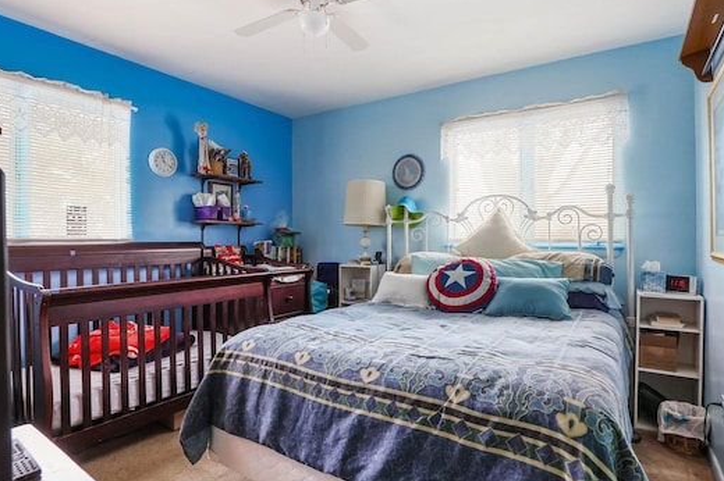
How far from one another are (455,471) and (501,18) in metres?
2.53

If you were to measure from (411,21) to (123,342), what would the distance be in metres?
2.46

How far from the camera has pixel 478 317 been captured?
7.69 feet

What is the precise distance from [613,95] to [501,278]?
1.61 m

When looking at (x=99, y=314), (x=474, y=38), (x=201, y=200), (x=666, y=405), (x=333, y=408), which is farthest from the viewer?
(x=201, y=200)

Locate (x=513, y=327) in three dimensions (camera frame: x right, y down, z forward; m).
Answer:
(0.73, 0.42, 2.06)

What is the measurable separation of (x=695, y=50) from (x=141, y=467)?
3.51m

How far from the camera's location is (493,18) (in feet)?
8.56

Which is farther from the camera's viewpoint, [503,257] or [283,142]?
[283,142]

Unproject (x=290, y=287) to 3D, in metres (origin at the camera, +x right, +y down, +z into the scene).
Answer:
(-0.64, 0.42, 3.69)

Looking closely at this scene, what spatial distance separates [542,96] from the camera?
332cm

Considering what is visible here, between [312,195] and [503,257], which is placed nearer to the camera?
[503,257]

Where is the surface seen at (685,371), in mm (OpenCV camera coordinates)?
(1892, 772, 2516)

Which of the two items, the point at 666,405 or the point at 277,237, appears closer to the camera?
the point at 666,405

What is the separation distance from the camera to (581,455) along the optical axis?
1.09m

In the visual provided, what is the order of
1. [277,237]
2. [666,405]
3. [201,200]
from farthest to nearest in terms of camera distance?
[277,237], [201,200], [666,405]

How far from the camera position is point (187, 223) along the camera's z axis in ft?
11.7

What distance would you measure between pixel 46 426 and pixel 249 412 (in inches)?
36.0

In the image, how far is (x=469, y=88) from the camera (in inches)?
143

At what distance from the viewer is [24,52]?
2576 mm

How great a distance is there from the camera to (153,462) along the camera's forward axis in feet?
6.88

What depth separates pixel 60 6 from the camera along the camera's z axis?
2376mm

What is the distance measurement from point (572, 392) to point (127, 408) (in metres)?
2.06
